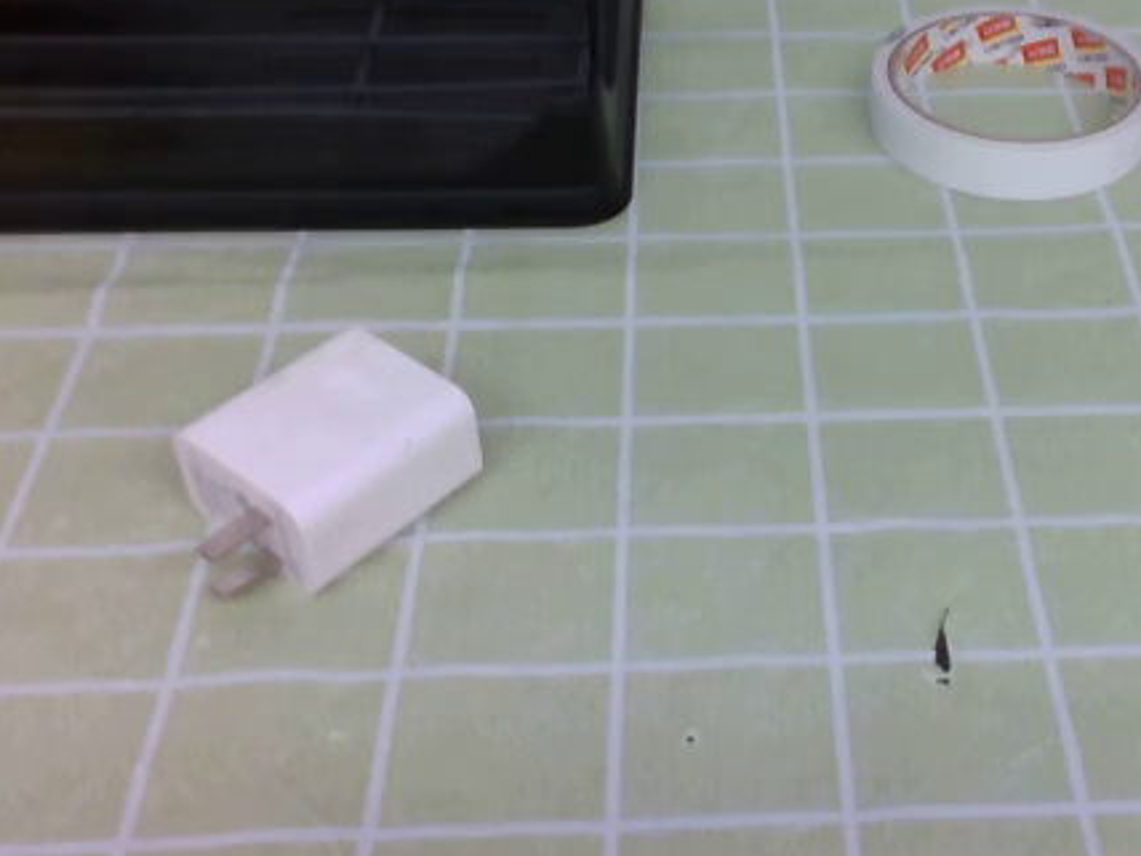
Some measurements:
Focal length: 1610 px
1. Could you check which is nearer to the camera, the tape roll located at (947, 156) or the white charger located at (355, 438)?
white charger
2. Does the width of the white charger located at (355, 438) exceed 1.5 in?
yes
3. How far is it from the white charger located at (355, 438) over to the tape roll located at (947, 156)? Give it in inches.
8.3
